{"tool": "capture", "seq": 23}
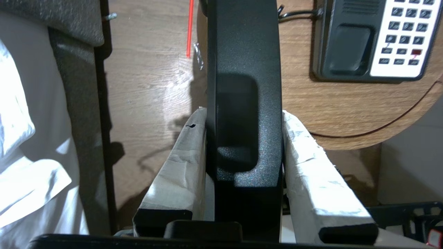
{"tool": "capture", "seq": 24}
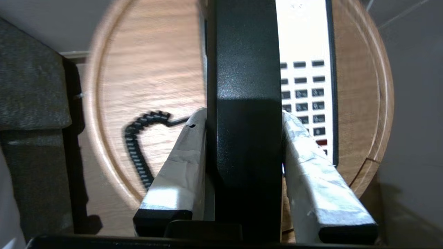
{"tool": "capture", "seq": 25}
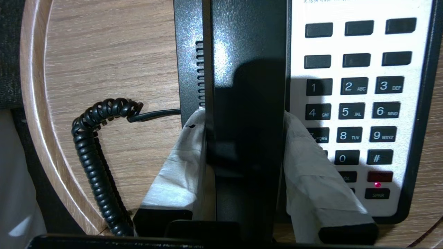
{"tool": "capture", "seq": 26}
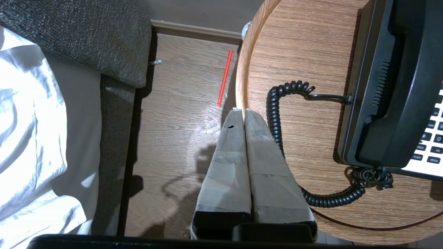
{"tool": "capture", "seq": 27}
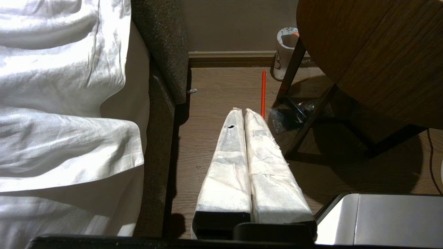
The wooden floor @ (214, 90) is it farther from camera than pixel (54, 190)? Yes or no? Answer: yes
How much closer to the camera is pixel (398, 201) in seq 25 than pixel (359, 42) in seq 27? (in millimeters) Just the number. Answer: 125
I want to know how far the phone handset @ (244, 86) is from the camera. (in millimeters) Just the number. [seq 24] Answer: 97
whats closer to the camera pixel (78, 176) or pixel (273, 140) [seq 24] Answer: pixel (273, 140)
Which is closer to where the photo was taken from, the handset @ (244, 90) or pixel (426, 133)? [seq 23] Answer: handset @ (244, 90)
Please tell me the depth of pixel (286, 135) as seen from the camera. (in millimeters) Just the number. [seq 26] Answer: 295
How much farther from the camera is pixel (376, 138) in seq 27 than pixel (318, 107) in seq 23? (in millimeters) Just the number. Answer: 473
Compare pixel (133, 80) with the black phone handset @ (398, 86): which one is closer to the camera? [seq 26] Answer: black phone handset @ (398, 86)
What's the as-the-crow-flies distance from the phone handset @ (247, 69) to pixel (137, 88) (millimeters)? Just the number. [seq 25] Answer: 113
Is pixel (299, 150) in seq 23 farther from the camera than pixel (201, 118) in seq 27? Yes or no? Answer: no
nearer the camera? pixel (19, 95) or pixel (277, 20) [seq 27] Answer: pixel (19, 95)
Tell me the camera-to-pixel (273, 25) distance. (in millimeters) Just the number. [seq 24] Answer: 101
